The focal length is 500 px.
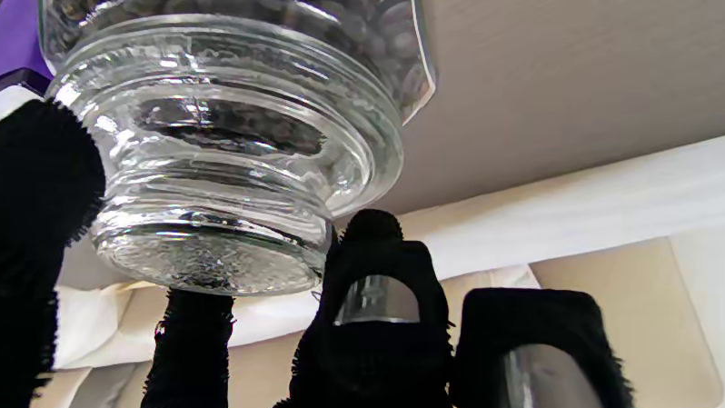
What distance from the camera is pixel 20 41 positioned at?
18.5 cm

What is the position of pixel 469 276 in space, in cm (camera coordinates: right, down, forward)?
(8.3, 5.8, 42.1)

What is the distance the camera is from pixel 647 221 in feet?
1.182

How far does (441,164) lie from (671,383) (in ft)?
0.704

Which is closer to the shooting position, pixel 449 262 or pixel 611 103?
pixel 611 103

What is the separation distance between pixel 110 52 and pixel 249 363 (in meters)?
0.552

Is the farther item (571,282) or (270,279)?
(571,282)

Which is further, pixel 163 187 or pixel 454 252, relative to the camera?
pixel 454 252

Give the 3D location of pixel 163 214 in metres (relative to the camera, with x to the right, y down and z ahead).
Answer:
(-0.044, 0.002, 0.105)

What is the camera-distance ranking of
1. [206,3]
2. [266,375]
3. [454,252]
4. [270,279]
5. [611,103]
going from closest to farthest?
[206,3] < [270,279] < [611,103] < [454,252] < [266,375]

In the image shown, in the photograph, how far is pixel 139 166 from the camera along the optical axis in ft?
0.344

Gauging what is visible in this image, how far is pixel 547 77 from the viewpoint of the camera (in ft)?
1.078

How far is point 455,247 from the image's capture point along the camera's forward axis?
42.5 centimetres

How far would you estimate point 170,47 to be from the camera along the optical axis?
0.312 ft

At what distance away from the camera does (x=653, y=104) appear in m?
0.348

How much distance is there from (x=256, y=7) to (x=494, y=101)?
280mm

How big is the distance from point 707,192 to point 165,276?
0.351 meters

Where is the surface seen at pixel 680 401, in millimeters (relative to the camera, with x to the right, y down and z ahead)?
(179, 111, 316)

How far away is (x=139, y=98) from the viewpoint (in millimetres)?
100

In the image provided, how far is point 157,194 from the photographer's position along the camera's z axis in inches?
4.12

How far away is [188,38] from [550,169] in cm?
38.8

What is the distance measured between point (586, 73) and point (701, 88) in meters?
0.071

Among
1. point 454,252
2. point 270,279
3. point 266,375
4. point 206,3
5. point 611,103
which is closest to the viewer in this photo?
point 206,3
